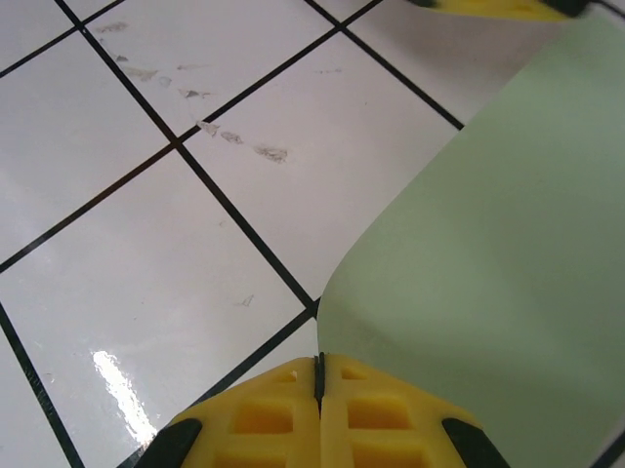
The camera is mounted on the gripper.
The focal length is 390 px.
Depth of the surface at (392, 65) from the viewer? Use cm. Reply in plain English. The depth is 18.2 centimetres.
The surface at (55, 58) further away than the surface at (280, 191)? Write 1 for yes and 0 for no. 1
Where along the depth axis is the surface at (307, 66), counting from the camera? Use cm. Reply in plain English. The camera is 18.6 centimetres from the surface at (307, 66).
